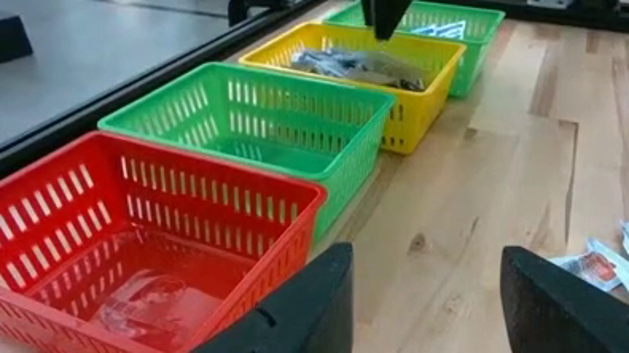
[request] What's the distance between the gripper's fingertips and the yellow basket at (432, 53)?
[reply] 15.5 inches
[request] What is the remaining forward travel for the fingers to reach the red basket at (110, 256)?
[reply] 6.8 inches
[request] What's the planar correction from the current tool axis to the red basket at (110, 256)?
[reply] 6.8 inches left / 3.7 inches down
